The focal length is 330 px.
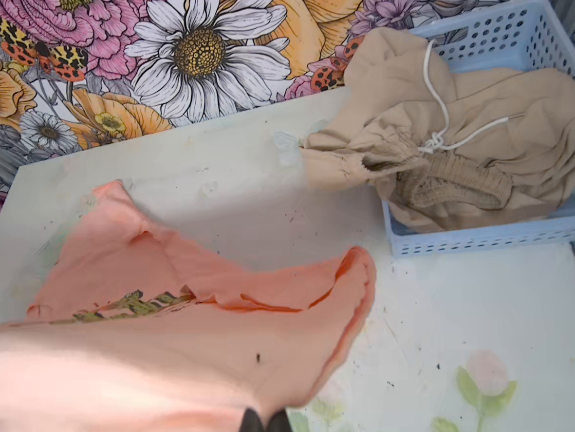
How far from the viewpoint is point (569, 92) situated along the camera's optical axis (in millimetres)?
421

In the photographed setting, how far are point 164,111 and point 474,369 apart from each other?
0.70 metres

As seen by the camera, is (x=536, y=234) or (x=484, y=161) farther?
(x=484, y=161)

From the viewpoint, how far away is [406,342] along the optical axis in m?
0.42

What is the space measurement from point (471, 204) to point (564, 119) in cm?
12.8

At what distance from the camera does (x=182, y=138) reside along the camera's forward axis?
70.4 cm

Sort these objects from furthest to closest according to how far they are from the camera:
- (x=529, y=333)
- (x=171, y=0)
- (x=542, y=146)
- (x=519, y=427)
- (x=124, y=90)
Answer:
(x=124, y=90) > (x=171, y=0) > (x=542, y=146) > (x=529, y=333) > (x=519, y=427)

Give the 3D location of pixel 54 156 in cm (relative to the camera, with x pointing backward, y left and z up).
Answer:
(-80.9, 60.2, 14.2)

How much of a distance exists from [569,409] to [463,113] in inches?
14.37

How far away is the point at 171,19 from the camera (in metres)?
0.55

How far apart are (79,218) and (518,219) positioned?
0.78 m

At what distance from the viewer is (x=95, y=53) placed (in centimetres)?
59.7

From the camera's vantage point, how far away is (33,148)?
2.643 ft

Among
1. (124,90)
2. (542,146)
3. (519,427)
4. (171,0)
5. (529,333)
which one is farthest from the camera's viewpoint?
(124,90)

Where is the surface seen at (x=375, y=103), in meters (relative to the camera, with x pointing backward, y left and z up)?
(-0.467, -0.118, 0.142)

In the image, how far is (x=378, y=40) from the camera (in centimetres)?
51.5

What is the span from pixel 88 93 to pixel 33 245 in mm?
331

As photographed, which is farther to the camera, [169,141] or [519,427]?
[169,141]

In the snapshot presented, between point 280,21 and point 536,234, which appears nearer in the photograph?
point 536,234

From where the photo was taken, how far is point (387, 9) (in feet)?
1.81

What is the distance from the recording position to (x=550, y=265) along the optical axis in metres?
0.42

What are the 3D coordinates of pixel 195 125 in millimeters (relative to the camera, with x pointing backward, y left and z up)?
(-712, 203, 182)

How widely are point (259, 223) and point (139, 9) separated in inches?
14.95
